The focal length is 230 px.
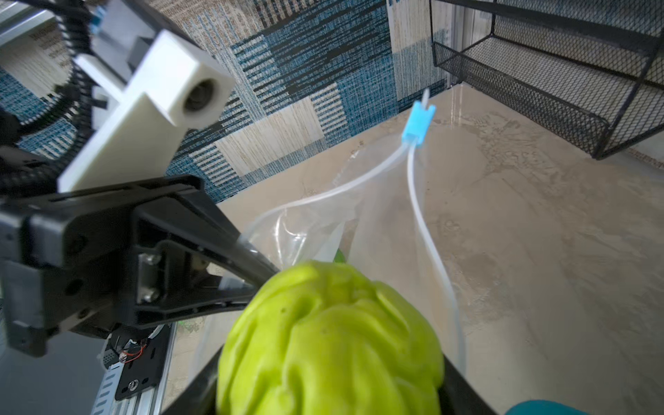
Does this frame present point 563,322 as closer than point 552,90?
Yes

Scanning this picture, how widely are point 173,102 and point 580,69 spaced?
0.526 meters

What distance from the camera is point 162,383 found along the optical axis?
1.119ft

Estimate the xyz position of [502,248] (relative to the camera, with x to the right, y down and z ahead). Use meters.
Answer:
(0.224, 0.053, 0.300)

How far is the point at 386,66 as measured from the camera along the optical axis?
1.804 ft

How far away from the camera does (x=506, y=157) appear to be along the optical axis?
0.380m

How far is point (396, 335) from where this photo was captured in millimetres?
62

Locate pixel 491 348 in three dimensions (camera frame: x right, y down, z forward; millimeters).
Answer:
(172, 141, 245)

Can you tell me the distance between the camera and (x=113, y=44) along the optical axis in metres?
0.097

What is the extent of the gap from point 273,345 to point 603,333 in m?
0.335

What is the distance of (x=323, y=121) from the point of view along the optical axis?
59.5 centimetres

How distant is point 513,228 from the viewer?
310 millimetres

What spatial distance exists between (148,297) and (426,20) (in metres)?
0.651

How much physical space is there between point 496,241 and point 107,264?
1.252ft

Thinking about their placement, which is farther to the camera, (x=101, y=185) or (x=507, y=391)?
(x=507, y=391)

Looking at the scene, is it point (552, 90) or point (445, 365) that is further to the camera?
point (552, 90)

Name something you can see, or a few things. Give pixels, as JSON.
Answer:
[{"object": "limp zipper", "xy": [416, 201]}]

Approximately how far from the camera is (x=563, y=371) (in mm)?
218
